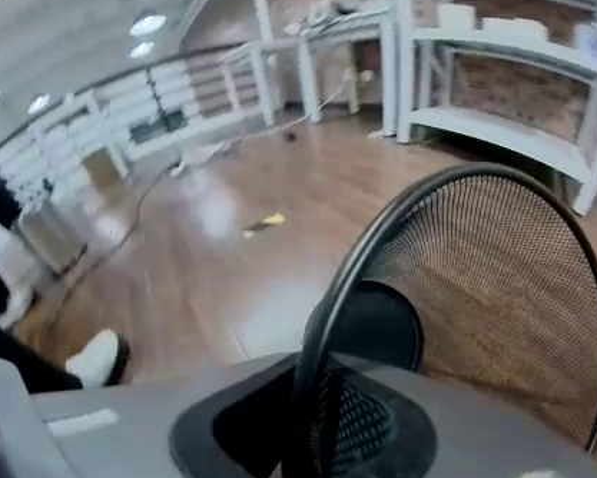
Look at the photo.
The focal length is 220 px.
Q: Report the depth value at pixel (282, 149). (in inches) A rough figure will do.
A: 50 in
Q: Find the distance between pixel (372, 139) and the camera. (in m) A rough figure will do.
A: 1.18 m
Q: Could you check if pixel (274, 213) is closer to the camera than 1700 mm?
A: yes
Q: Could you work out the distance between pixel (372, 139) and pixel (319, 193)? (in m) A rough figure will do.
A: 0.70 m
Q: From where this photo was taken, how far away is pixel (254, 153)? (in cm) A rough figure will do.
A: 130 cm
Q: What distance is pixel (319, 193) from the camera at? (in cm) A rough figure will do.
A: 77 cm
